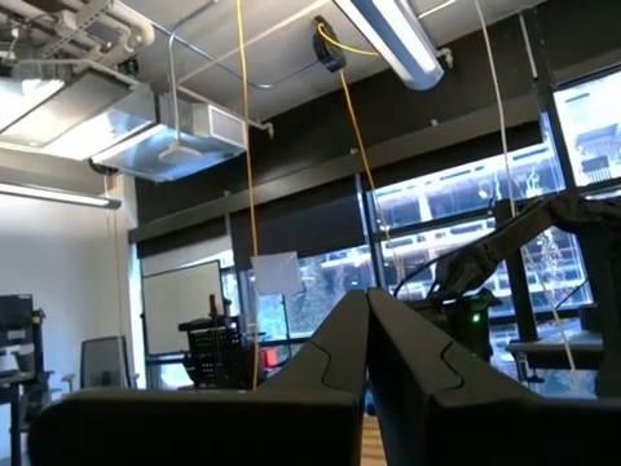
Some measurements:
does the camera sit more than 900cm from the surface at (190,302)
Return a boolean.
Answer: false
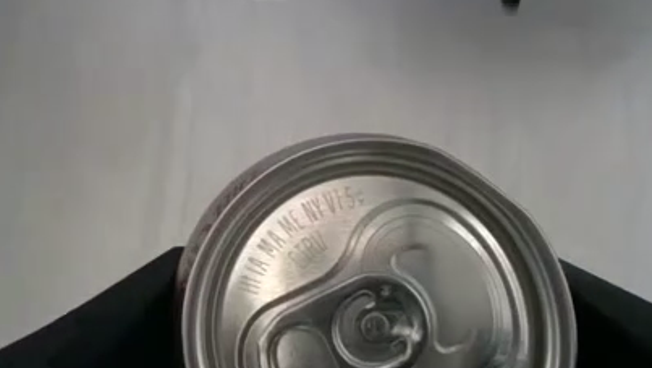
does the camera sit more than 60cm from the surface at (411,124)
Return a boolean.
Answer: false
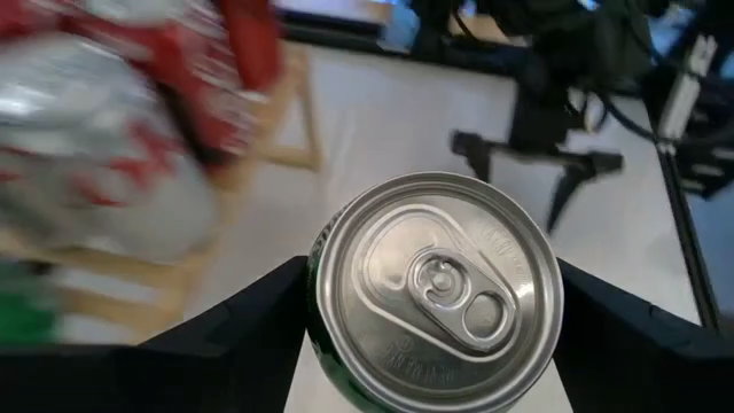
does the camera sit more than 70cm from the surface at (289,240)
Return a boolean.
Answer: false
